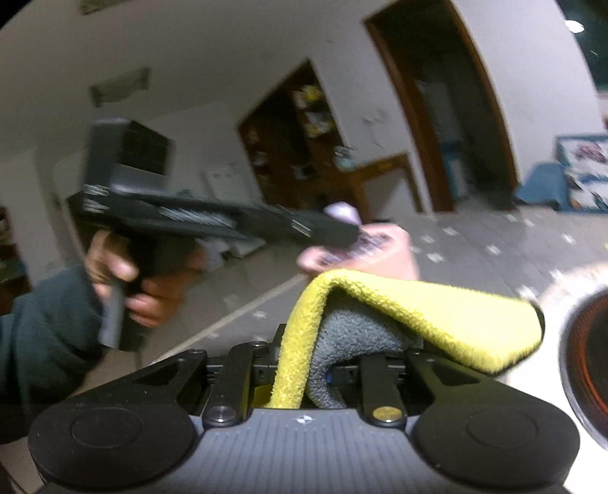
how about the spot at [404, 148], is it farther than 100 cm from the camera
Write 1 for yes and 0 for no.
1
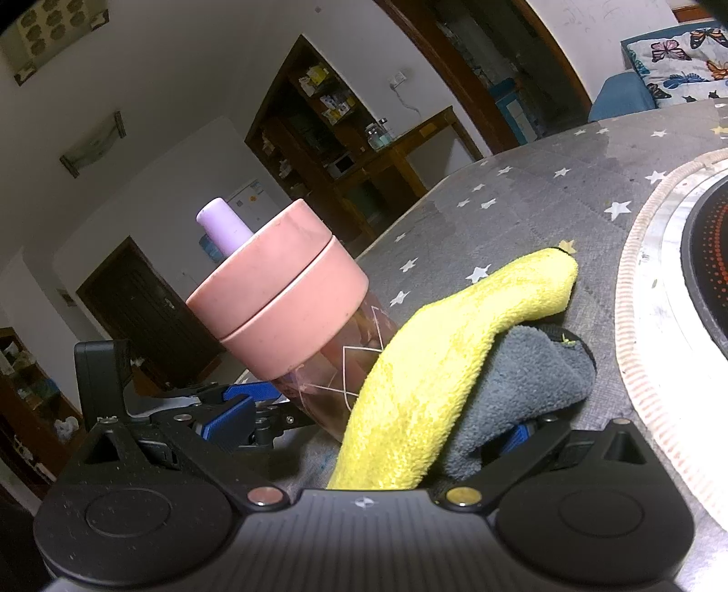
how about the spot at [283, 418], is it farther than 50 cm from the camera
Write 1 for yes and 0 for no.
0
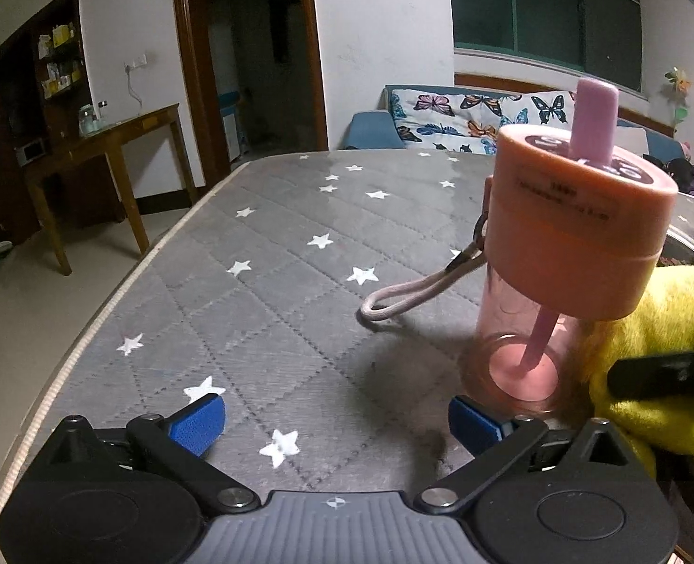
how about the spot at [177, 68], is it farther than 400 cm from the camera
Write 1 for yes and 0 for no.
0
